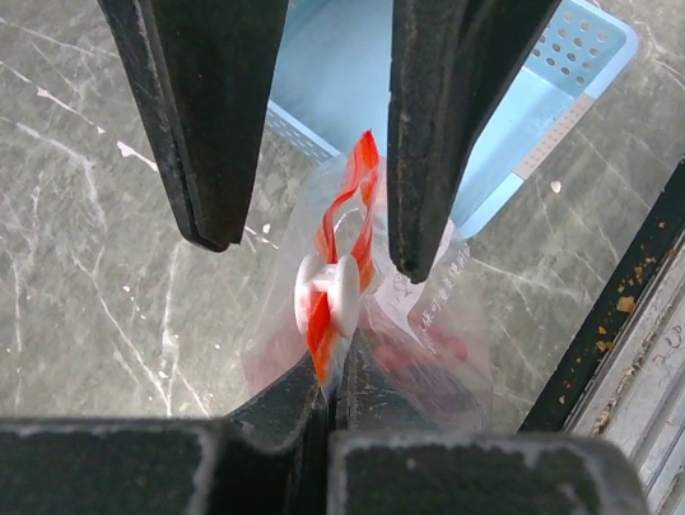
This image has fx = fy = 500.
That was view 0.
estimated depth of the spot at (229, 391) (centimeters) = 39
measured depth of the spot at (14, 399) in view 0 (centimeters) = 41
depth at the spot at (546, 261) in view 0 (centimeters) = 38
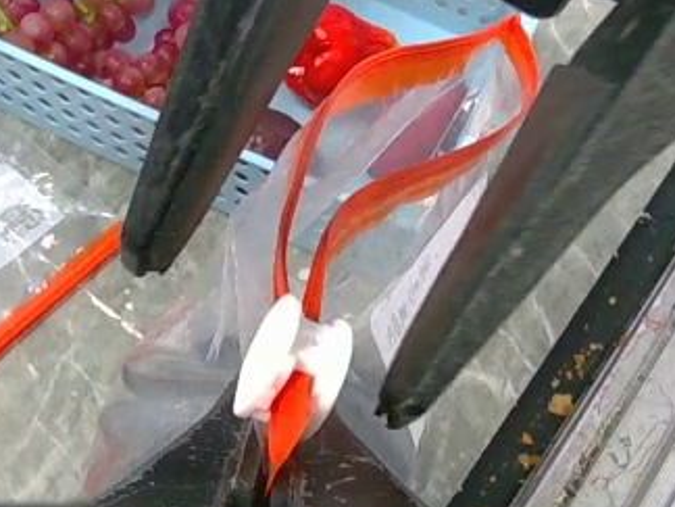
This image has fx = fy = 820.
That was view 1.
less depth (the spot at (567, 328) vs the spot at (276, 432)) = spot at (276, 432)
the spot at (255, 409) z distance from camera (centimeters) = 11
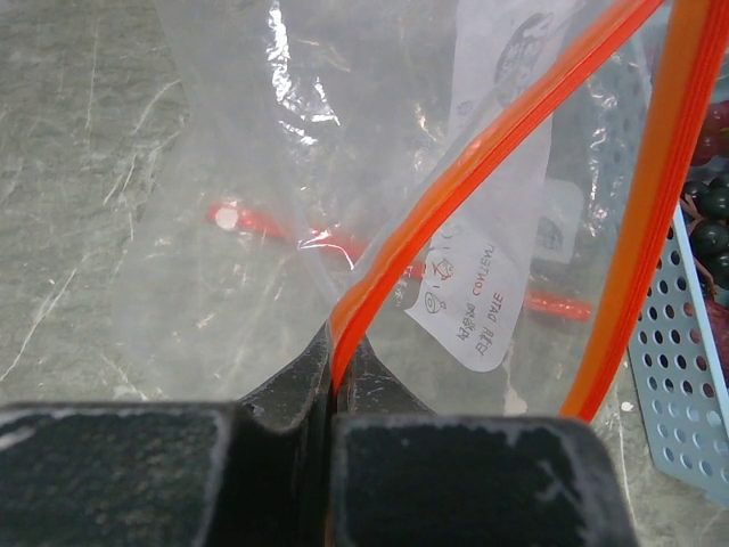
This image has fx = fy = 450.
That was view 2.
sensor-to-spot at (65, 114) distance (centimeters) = 32
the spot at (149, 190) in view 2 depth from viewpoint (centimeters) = 31
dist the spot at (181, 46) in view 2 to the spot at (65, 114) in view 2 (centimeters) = 10
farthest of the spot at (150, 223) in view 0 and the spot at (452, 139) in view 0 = spot at (150, 223) in view 0
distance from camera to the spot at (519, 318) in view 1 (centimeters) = 46
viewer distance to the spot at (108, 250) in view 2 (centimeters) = 31
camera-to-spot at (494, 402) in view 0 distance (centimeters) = 36
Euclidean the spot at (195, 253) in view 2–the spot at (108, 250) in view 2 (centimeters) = 6
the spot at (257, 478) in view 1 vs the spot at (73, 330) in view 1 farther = spot at (73, 330) in view 1
